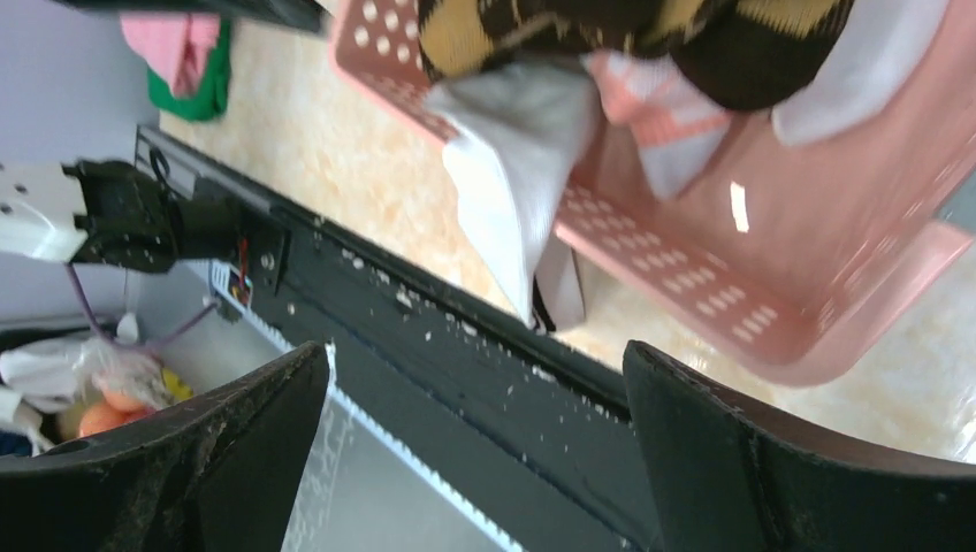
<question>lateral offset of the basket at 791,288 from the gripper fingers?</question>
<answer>right 139 mm</answer>
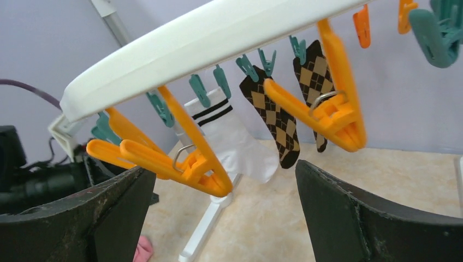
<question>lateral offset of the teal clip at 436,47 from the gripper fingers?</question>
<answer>right 124 mm</answer>
